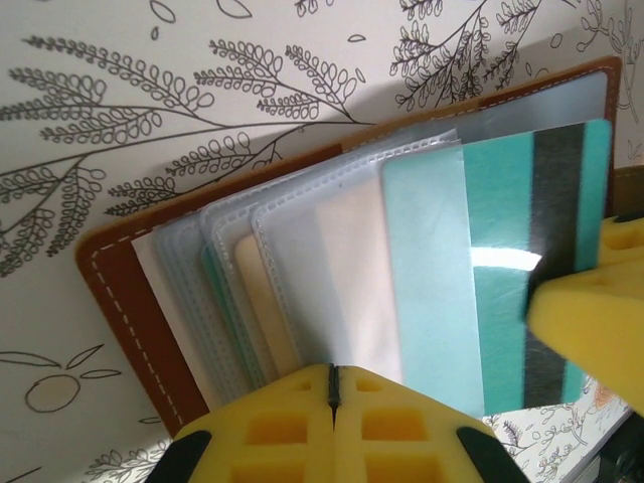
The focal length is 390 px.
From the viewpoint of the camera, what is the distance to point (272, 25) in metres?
0.08

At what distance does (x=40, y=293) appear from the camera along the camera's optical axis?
69 millimetres

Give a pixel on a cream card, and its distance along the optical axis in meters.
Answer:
(267, 303), 0.079 meters

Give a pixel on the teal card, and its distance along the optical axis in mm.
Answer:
(503, 283), 100 mm

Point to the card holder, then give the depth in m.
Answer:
(112, 292), 0.073 m

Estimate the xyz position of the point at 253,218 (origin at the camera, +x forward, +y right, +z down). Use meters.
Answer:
(0.073, -0.013, -0.004)

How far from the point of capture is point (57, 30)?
62 millimetres

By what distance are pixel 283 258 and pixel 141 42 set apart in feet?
0.15

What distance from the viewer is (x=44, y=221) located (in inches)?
2.64

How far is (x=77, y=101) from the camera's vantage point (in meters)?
0.07

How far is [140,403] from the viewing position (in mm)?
84

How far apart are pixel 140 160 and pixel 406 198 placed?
5.4 centimetres

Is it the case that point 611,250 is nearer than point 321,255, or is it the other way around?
point 321,255

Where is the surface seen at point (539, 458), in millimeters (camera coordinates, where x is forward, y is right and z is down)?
(214, 118, 119)

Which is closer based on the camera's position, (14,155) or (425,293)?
(14,155)

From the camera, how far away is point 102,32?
0.07m

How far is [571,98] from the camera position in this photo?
0.363 feet

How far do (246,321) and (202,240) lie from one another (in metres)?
0.02

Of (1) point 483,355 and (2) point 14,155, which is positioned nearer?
(2) point 14,155

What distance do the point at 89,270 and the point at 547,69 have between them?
0.15 m
